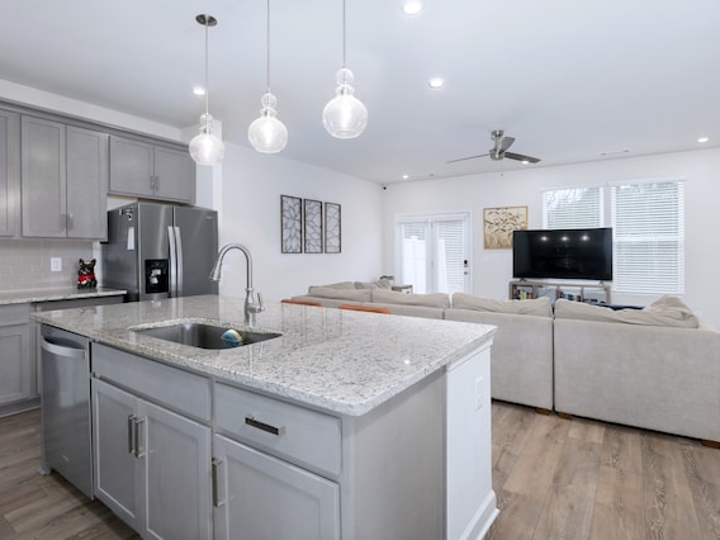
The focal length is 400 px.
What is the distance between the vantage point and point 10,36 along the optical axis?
2.52 metres

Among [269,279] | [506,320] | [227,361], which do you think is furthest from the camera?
[269,279]

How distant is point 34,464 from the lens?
7.58 ft

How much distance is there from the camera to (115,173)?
3755mm

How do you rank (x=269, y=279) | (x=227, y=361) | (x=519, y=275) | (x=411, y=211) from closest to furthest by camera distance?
(x=227, y=361) → (x=269, y=279) → (x=519, y=275) → (x=411, y=211)

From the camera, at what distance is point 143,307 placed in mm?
2423

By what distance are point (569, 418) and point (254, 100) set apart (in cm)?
380

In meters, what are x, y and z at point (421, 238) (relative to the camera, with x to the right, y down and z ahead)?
(1.21, -0.61, 7.95)

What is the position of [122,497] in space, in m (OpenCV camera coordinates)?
(-1.02, 0.97, 1.66)

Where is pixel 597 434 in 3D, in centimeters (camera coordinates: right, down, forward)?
(165, 114, 284)

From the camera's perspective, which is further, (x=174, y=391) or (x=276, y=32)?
(x=276, y=32)

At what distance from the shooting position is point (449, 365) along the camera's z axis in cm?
145

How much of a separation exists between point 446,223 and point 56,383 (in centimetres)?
668

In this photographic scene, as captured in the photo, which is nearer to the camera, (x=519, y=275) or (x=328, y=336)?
(x=328, y=336)

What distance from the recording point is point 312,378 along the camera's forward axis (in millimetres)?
1074

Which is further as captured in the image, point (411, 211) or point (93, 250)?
point (411, 211)

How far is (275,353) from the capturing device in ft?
4.40

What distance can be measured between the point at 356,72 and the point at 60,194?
278cm

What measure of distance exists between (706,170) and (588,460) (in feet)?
17.4

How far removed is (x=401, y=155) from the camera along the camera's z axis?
5834 mm

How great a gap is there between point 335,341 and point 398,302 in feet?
7.07

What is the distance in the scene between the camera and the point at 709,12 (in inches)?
98.0

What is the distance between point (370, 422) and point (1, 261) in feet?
12.9
